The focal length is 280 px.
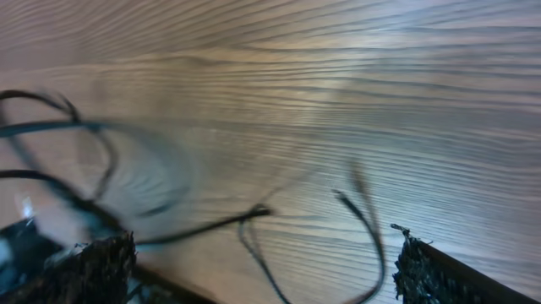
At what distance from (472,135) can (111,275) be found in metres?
0.217

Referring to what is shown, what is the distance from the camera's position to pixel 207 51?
0.267m

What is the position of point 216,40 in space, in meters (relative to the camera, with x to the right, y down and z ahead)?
(-0.048, -0.104, 0.258)

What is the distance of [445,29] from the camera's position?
0.172 metres

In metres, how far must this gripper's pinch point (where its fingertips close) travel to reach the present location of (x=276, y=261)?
0.249

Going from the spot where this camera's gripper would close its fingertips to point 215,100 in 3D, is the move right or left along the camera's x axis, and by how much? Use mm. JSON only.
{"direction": "left", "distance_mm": 55}

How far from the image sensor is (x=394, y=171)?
21.8 cm

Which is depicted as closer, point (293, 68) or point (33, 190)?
point (293, 68)

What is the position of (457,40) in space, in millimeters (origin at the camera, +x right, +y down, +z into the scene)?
(119, -70, 170)

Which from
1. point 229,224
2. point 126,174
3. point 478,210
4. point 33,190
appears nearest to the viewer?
point 478,210

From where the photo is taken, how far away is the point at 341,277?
0.283m

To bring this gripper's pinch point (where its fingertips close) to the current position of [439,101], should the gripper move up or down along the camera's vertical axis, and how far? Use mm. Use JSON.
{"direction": "up", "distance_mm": 69}

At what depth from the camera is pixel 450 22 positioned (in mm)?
169

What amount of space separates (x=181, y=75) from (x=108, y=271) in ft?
0.819

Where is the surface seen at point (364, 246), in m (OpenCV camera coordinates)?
(0.091, 0.090, 0.256)

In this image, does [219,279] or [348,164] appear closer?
[348,164]

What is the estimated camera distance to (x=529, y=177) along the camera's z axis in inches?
6.95

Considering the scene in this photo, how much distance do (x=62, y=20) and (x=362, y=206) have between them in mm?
446

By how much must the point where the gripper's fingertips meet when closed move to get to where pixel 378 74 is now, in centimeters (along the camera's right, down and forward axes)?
(8.1, -9.1, 10.5)

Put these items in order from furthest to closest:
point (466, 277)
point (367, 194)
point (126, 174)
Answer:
point (126, 174) → point (367, 194) → point (466, 277)

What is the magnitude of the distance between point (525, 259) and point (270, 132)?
0.711 ft

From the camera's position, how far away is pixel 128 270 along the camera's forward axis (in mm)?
92

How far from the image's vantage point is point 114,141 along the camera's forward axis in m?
0.408

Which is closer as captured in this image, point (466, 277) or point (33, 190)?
point (466, 277)

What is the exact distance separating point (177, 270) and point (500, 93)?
47.1 centimetres

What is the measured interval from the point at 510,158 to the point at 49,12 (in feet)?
1.773

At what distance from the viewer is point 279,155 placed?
269 mm
